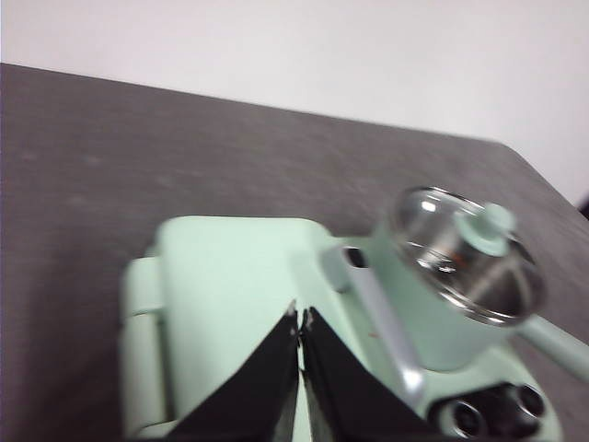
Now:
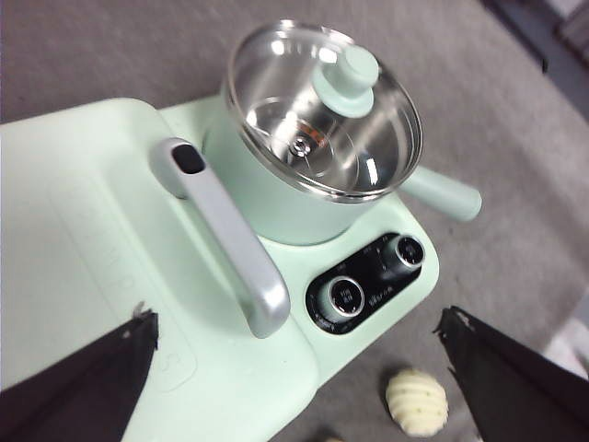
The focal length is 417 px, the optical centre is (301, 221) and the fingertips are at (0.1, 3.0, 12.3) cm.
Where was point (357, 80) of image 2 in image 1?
[496, 225]
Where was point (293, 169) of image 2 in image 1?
[438, 281]
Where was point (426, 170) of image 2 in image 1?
[545, 321]
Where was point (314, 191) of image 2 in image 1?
[452, 303]
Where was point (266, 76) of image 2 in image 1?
[415, 223]
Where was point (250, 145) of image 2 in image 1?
[403, 258]
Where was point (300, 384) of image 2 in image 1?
out of view
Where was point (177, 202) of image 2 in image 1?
[336, 296]
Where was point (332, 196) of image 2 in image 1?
[467, 311]
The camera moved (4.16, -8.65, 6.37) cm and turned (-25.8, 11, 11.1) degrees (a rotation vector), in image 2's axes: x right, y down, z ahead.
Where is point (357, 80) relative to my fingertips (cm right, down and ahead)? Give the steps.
Match in image 1: (496, 225)
Lens distortion: small
Without the rotation = (496, 225) rotated by (25.8, -11, -11.1) degrees = (400, -2)
Disparity in y = -2 - 80 = -82 px
Pixels from centre = -2 - 221 = -223 px
Depth = (focal length × move down - pixels from centre × move ahead) / disparity = (417 × (-8.65) - (-223) × 6.37) / (-82) = (-3607.05 - (-1420.51)) / (-82) = -2186.54 / (-82) = 26.7 cm
Right of the camera = (x - centre x) × depth / focal length = (357 - 301) × 26.7 / 417 = 3.6 cm
Down from the camera = (y - centre y) × depth / focal length = (80 - 221) × 26.7 / 417 = -9.0 cm
From the fingertips = (right, down, depth) - fingertips = (3.6, -9.0, 26.7) - (0.1, 3.0, 12.3) = (3.5, -12.0, 14.4) cm
Is that point where the fingertips would close? no
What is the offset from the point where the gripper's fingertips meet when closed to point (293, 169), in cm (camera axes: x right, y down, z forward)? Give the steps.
Match in image 1: (438, 281)
Lens distortion: small
Without the rotation = (438, 281) rotated by (25.8, -11, -11.1) degrees = (348, 70)
Disparity in y = 70 - 169 = -99 px
Pixels from centre = 70 - 221 = -151 px
Depth = (focal length × move down - pixels from centre × move ahead) / disparity = (417 × (-8.65) - (-151) × 6.37) / (-99) = (-3607.05 - (-961.87)) / (-99) = -2645.18 / (-99) = 26.7 cm
Right of the camera = (x - centre x) × depth / focal length = (293 - 301) × 26.7 / 417 = -0.5 cm
Down from the camera = (y - centre y) × depth / focal length = (169 - 221) × 26.7 / 417 = -3.3 cm
From the fingertips = (right, down, depth) - fingertips = (-0.5, -3.3, 26.7) - (0.1, 3.0, 12.3) = (-0.6, -6.3, 14.4) cm
Is that point where the fingertips would close? no
